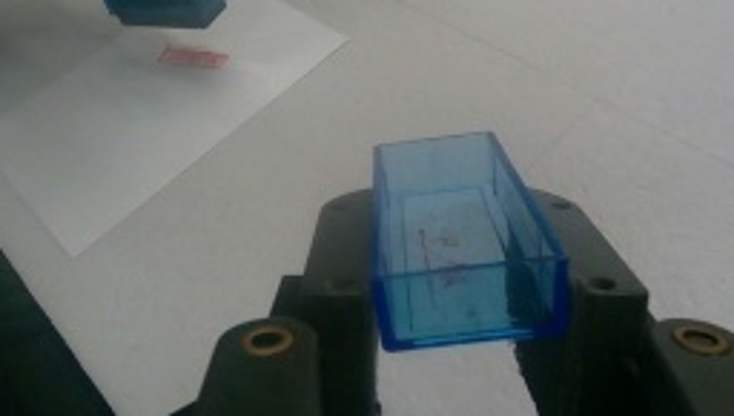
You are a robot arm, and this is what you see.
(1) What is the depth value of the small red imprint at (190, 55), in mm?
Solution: 300
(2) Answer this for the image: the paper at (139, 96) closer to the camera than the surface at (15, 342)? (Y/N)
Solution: N.
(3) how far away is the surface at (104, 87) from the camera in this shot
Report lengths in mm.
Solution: 298
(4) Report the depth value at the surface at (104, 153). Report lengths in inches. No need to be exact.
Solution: 11
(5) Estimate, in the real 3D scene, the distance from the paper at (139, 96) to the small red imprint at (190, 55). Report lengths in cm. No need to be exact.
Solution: 3
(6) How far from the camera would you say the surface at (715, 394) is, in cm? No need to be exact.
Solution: 6
